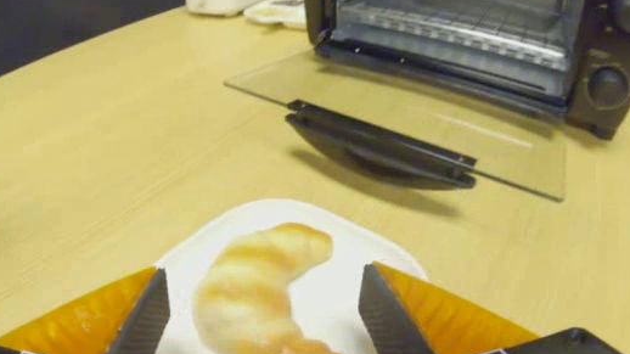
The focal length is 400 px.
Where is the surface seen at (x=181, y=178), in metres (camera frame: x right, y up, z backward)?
(-0.100, -0.003, -0.283)

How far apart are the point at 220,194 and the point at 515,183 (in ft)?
0.723

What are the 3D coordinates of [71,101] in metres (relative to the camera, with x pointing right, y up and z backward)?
(-0.278, 0.091, -0.376)

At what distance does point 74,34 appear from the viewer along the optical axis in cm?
82.2

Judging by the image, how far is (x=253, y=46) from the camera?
0.488m

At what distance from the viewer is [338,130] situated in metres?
0.262

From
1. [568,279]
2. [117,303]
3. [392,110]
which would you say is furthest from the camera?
[392,110]

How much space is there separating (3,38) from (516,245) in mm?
1150

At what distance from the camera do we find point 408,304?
4.82 inches

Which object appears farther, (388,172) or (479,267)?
(388,172)

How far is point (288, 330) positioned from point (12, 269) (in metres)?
0.192

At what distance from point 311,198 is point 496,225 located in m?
0.130

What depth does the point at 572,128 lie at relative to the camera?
0.334 metres

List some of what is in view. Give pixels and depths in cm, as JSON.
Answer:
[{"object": "croissant", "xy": [257, 305], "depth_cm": 16.7}, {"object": "tabletop", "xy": [62, 163], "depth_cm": 29.2}, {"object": "oven", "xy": [470, 11], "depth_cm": 49.8}]

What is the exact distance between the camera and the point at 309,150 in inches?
12.23

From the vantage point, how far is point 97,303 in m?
0.110

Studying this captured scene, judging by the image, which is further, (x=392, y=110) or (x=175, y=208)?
(x=392, y=110)

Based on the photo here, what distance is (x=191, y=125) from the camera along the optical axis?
33.9 centimetres
